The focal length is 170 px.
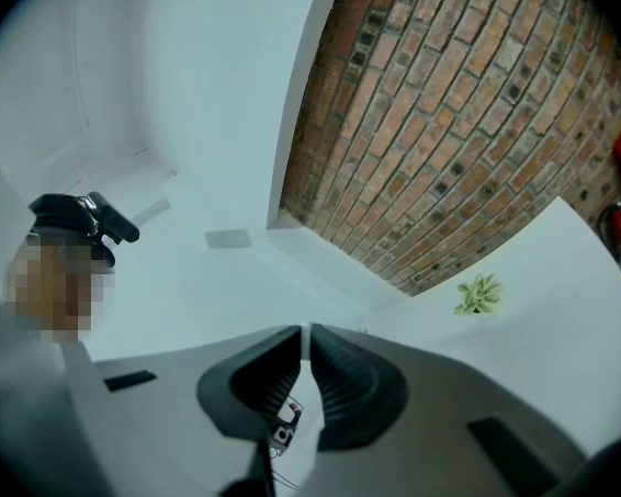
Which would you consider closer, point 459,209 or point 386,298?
point 459,209

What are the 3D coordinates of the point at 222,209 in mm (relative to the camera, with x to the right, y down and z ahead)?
(-466, -206, 792)

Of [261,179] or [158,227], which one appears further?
[158,227]

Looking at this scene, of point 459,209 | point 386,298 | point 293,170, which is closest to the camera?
point 459,209

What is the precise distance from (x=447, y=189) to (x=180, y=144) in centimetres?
129.1

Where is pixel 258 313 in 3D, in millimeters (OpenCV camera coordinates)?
(-238, 300, 717)

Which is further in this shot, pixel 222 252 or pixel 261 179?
pixel 222 252

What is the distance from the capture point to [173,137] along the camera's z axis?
0.698 meters

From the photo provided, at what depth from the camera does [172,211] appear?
0.873m

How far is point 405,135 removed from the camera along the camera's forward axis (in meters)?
0.387

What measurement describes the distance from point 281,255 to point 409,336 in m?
0.605

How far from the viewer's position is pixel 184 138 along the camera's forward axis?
656mm

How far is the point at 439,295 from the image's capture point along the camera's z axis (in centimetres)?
39.2

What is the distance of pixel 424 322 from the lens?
1.282 feet

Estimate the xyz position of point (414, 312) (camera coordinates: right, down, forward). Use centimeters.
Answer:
(32.5, 20.2, 45.6)

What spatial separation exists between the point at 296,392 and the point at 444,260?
801 millimetres

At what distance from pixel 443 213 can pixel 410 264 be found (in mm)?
275

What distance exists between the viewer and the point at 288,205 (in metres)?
0.832

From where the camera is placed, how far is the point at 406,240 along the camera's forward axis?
60.7cm

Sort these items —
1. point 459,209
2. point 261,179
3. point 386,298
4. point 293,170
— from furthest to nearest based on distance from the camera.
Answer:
point 386,298 > point 293,170 > point 261,179 > point 459,209

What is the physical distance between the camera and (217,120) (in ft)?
1.617

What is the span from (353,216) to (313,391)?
29.92 inches

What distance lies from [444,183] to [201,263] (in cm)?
108.0
